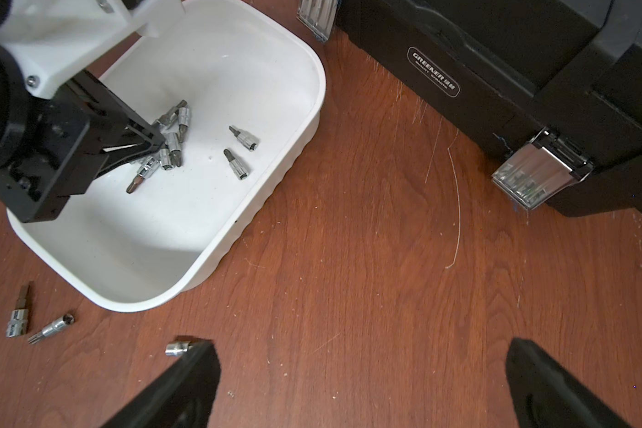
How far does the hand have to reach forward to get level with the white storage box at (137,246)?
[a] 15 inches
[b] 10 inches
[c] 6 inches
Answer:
c
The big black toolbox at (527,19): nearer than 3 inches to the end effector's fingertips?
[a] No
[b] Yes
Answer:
a
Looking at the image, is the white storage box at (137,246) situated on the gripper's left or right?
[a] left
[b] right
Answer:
a
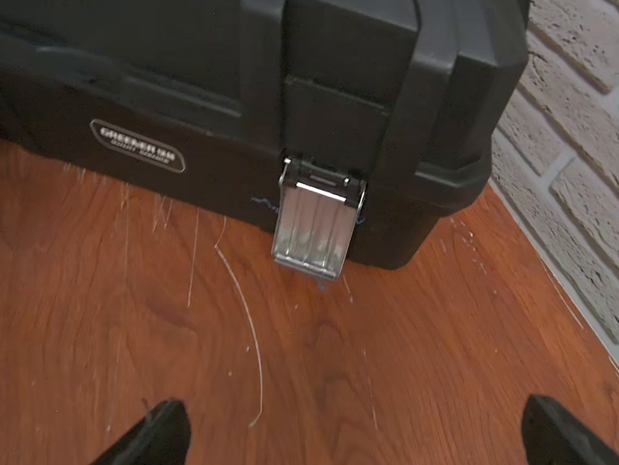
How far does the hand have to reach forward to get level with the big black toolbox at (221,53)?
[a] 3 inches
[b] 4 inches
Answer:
b
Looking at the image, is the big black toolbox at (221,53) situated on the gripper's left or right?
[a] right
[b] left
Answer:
b
